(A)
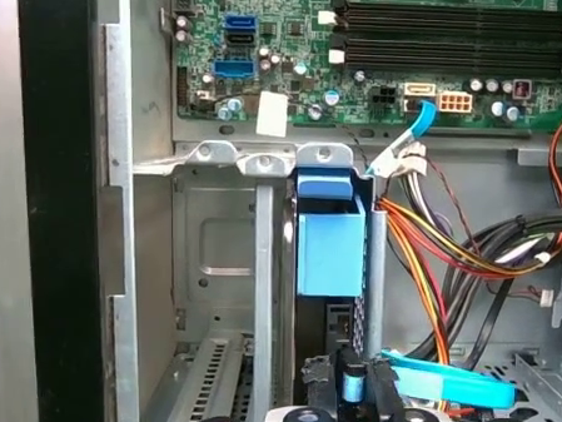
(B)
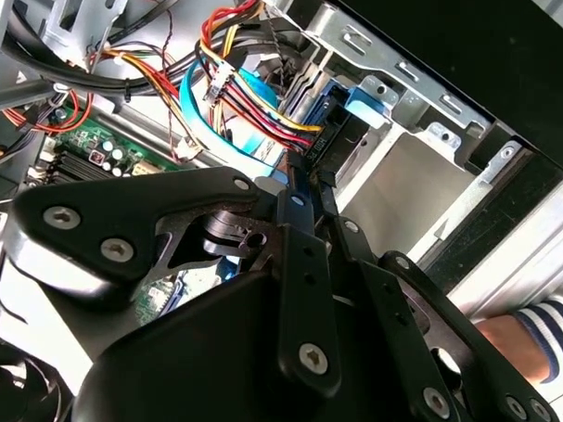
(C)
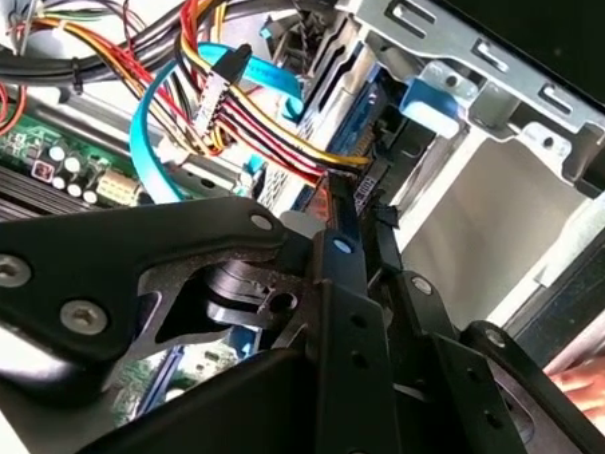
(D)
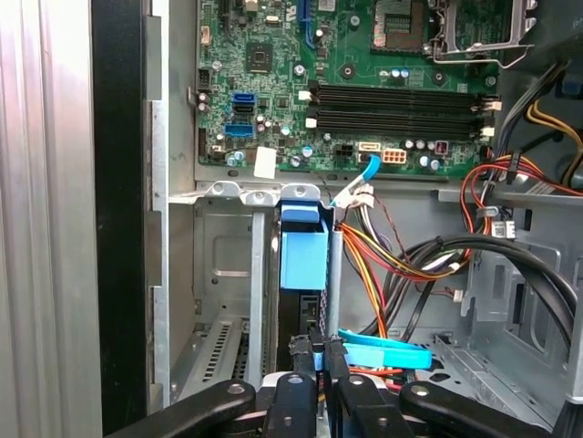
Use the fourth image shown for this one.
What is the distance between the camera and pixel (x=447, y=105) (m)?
0.291 meters from the camera.
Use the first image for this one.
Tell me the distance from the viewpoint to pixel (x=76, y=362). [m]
Its depth is about 0.144 meters.
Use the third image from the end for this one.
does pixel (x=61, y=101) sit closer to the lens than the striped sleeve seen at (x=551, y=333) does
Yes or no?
yes
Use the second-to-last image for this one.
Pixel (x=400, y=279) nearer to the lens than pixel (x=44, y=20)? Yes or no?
yes
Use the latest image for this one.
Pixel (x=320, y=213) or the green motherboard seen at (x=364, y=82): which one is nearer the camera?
Pixel (x=320, y=213), by the look of it.
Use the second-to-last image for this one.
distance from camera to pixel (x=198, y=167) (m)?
Pixel (x=198, y=167) sits about 0.319 meters away.
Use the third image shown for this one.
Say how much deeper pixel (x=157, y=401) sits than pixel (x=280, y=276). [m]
0.285 meters behind.
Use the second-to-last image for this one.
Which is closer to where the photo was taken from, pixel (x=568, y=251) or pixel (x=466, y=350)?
Pixel (x=466, y=350) is closest.
